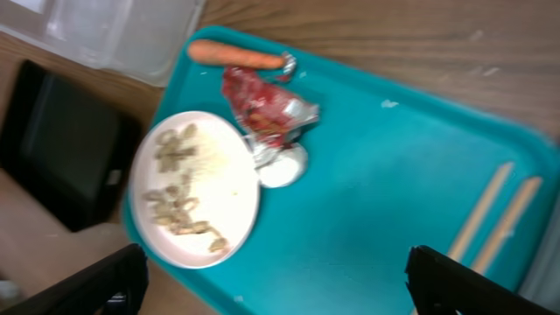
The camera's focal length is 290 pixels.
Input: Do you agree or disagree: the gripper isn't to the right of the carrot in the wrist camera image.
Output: disagree
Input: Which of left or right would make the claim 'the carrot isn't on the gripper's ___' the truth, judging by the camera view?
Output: right
